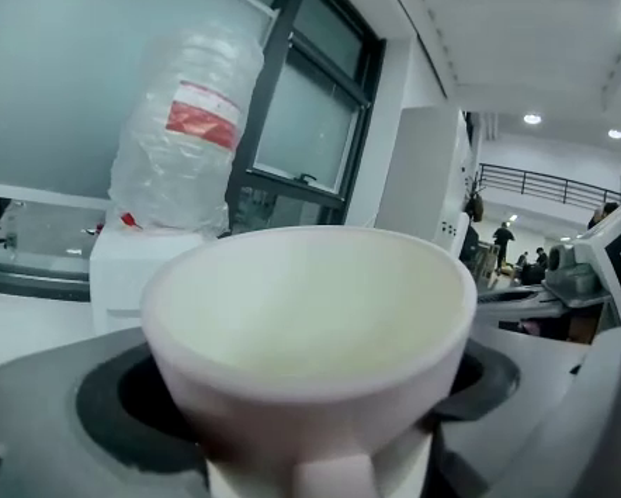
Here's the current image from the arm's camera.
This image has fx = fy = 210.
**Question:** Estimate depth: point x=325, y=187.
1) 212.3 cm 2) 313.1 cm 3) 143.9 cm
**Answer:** 3

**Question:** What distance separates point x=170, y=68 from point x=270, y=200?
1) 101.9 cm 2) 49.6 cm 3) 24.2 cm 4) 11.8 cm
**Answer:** 1

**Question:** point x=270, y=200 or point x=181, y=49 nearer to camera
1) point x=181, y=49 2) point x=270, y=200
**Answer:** 1

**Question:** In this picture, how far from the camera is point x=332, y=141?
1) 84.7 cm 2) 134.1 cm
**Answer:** 2

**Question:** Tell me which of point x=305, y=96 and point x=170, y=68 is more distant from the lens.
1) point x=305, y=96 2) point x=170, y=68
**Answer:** 1

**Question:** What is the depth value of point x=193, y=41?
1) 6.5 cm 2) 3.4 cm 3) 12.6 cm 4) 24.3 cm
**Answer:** 4

